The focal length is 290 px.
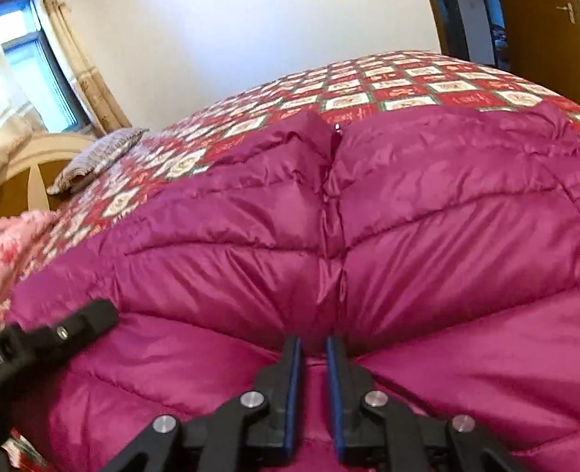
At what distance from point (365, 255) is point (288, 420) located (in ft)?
0.251

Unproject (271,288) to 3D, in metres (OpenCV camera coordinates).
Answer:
(-0.009, 0.024, 0.128)

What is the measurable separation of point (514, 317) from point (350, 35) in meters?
2.244

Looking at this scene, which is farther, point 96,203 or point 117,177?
point 117,177

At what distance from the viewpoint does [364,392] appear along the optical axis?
0.077 m

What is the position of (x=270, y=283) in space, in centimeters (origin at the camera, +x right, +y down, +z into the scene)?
(-0.9, 2.2, 12.9)

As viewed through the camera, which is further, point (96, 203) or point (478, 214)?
point (96, 203)

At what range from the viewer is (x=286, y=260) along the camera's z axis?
13.1cm

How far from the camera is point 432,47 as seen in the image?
1.647m

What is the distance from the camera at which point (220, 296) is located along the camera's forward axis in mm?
129

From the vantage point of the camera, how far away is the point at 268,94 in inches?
32.11

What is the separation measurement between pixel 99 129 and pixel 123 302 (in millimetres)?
2033

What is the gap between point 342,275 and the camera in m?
0.126

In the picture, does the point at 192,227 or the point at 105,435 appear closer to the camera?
the point at 105,435

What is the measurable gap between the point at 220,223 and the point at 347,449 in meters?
0.121

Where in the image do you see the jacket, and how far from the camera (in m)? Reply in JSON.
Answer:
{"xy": [458, 235], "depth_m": 0.103}

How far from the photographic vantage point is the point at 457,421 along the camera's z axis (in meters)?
0.056

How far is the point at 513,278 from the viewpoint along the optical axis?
0.086 metres
